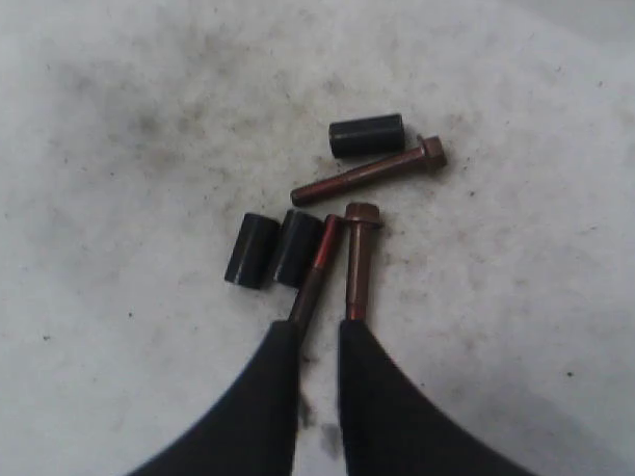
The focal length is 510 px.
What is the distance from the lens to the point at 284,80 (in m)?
0.266

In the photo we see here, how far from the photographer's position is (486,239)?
0.219m

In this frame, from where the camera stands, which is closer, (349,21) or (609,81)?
(609,81)

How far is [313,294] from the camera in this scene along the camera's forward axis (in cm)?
22.2

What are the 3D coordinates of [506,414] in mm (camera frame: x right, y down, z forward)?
(73, 68, 201)

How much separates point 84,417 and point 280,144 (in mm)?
159

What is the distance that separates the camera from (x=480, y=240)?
0.721ft

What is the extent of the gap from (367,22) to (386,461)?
0.242 m

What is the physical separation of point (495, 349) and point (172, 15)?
0.252 m

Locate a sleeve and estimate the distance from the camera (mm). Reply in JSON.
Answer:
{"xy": [366, 134], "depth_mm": 230}

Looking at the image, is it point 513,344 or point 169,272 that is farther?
point 169,272

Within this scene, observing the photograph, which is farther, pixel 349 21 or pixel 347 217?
pixel 349 21

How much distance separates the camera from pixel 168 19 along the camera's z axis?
29.6 cm

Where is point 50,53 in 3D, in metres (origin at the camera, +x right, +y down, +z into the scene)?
(-0.164, -0.114, 0.312)

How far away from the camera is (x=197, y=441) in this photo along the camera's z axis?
7.2cm

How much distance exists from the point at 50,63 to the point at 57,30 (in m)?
0.024

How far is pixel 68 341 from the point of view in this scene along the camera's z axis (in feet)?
0.844

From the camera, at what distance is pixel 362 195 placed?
0.238m
